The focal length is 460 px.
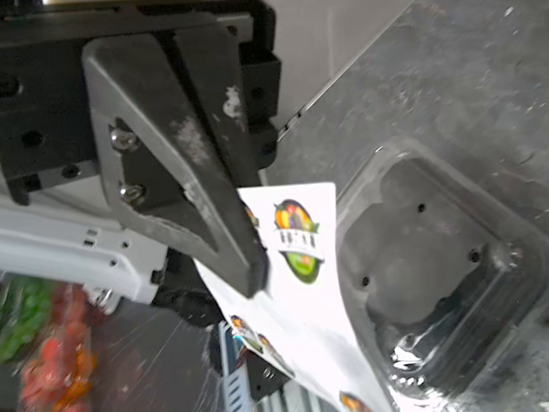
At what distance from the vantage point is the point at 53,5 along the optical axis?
0.506 feet

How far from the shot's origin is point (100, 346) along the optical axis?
837 mm

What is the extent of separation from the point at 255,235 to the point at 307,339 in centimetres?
2.9

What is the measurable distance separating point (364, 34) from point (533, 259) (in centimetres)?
51.3

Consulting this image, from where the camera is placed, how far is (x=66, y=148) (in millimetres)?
170

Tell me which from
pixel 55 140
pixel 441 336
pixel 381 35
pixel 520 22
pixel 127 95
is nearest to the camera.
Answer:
pixel 127 95

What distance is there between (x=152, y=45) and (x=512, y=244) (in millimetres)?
241

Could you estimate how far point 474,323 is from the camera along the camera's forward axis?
281mm

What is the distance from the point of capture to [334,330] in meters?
0.110

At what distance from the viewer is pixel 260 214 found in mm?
123

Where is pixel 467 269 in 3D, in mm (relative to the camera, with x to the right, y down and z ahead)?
(132, 41, 294)

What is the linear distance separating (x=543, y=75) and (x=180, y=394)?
550 millimetres

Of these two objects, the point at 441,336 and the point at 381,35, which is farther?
the point at 381,35

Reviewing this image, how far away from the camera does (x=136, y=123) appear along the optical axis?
13.9cm

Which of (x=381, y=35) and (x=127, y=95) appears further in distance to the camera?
(x=381, y=35)

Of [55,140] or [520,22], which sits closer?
[55,140]

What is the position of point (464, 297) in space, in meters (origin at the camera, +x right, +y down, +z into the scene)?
(0.126, 0.057, 0.287)

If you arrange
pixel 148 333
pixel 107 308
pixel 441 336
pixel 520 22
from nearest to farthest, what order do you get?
pixel 441 336, pixel 520 22, pixel 148 333, pixel 107 308

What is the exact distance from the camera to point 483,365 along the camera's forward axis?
0.288m

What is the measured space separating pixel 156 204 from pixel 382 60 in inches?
19.30

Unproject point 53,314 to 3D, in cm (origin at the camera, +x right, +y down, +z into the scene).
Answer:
(-34.4, 16.1, 84.4)

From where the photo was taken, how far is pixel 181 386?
632 millimetres

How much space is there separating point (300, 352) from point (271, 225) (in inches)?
1.43
